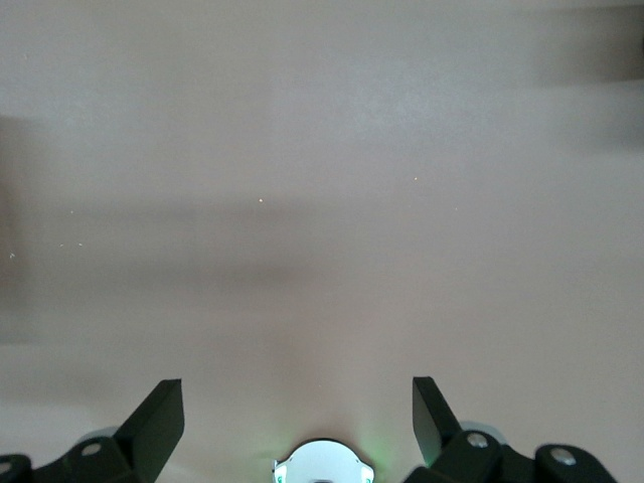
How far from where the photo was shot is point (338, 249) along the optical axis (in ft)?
2.106

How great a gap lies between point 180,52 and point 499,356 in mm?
719

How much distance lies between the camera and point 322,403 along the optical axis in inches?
28.11

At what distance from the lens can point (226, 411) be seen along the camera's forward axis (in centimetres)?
72.2

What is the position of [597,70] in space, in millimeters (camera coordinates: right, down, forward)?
(401, -254, 568)

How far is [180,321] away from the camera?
2.230 ft

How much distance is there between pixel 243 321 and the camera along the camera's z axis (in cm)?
67.7

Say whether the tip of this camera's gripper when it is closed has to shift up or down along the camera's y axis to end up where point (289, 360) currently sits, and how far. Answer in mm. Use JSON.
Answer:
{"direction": "down", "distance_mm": 150}

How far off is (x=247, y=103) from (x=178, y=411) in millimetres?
524

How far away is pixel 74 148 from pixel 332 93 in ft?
1.359

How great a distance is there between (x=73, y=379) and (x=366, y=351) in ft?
1.779

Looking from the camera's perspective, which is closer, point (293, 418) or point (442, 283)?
point (442, 283)

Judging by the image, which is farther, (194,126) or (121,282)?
(121,282)

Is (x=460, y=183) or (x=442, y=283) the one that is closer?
(x=460, y=183)

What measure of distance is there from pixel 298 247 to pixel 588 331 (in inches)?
20.51

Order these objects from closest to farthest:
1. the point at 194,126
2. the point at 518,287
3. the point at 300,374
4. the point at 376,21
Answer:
the point at 376,21 → the point at 194,126 → the point at 518,287 → the point at 300,374

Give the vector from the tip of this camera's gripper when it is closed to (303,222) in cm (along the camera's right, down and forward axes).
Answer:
(-2.3, -9.2, 46.8)

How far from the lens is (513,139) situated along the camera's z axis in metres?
0.594

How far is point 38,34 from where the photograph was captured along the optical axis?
1.868 ft

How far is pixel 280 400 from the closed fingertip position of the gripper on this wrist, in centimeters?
60.1

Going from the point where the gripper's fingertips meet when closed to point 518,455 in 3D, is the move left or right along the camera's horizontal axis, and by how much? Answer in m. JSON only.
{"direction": "right", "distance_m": 0.065}

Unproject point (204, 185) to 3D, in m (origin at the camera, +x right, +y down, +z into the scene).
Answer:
(-0.191, -0.092, 0.620)

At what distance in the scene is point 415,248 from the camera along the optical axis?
0.639 meters

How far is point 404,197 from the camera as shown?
0.619 meters

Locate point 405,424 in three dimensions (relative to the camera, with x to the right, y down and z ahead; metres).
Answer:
(0.150, 0.337, 0.721)

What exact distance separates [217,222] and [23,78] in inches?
14.11

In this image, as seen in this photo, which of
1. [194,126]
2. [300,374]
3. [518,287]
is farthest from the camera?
[300,374]
